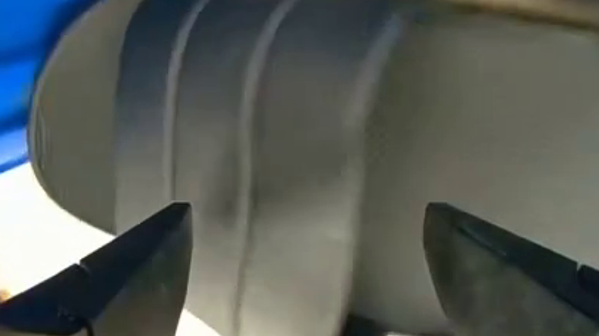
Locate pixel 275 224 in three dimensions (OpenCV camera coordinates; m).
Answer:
(-0.007, 0.015, 0.128)

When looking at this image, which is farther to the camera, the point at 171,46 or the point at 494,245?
the point at 171,46

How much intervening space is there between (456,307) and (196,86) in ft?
0.270

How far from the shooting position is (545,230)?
133 millimetres

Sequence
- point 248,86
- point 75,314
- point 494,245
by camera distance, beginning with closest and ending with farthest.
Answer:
point 75,314 < point 494,245 < point 248,86

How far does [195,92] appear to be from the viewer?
12.8 centimetres

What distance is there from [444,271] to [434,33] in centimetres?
6.3

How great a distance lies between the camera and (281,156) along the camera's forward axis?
0.122m

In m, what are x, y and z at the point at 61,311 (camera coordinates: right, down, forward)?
(-0.029, 0.017, 0.056)

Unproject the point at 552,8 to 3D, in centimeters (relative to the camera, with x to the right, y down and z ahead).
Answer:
(6.5, -4.2, 12.8)

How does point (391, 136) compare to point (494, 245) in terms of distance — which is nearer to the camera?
point (494, 245)

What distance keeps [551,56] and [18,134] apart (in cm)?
17.4

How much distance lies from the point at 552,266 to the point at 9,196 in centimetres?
27.3

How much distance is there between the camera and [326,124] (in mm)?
115

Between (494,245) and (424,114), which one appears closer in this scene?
(494,245)

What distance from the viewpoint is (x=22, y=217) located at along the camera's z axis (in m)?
0.261

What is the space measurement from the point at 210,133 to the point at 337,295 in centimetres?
5.4

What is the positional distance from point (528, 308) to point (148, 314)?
5.5 cm

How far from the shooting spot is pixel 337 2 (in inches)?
4.56

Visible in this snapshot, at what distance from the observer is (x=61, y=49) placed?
150 mm

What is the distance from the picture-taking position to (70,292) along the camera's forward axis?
0.061m

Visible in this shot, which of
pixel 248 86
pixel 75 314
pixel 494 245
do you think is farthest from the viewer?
pixel 248 86

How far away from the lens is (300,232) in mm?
126
